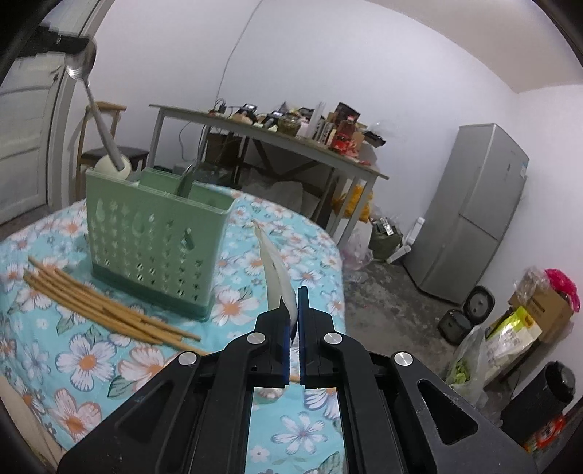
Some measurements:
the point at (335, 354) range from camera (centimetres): 7.2
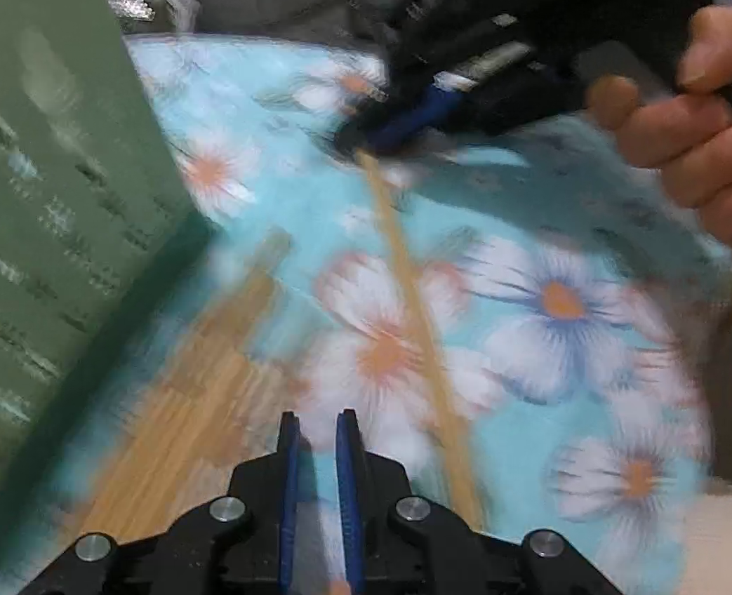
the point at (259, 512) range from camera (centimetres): 8.1
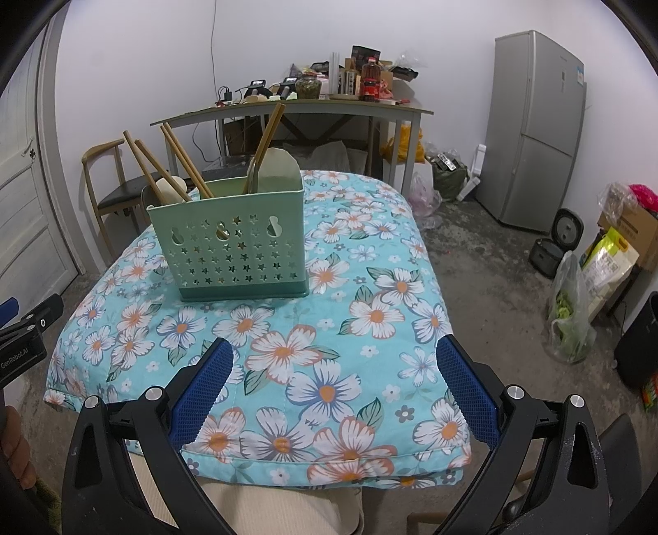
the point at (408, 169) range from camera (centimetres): 88.0
